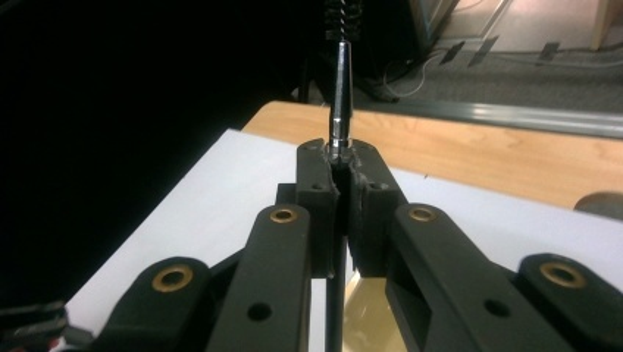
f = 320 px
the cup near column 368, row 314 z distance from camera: 0.205 m
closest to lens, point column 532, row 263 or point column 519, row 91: point column 532, row 263
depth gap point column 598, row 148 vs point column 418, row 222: 0.228 m
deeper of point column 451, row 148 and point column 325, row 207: point column 451, row 148
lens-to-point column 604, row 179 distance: 0.283 m
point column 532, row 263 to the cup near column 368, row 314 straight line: 0.158 m
